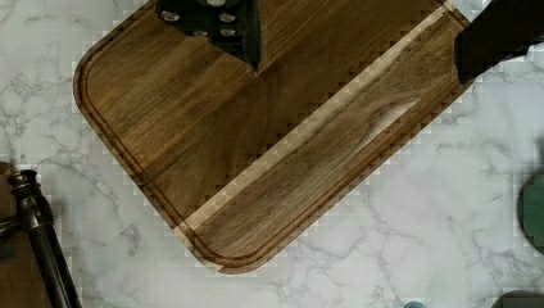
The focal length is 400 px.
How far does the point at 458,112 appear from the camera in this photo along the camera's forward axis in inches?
17.19

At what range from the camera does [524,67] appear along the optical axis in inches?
17.40

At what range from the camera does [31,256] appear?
38.7 cm

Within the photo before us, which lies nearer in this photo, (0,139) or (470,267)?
(470,267)

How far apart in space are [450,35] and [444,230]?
20.9cm

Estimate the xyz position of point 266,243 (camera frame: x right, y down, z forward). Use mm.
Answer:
(-12, 97, 411)

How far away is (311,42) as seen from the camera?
435 millimetres

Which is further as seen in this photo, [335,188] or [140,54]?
[140,54]

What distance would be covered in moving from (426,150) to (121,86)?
13.58 inches

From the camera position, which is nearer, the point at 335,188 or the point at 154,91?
the point at 335,188

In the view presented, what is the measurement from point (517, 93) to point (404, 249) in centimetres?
21.4

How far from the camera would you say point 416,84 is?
42.2 centimetres

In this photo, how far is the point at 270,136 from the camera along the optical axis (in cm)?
42.1

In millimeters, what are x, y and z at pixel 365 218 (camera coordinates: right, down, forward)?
(93, 74, 422)

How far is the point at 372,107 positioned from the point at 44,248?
341 millimetres

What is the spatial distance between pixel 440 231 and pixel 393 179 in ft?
0.24

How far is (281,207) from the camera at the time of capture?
16.25 inches

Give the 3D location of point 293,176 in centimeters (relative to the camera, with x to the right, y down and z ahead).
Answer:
(1.6, 2.8, 41.5)

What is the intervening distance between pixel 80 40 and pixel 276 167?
0.29 m

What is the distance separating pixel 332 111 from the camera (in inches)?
16.57

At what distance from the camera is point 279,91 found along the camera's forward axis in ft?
1.41
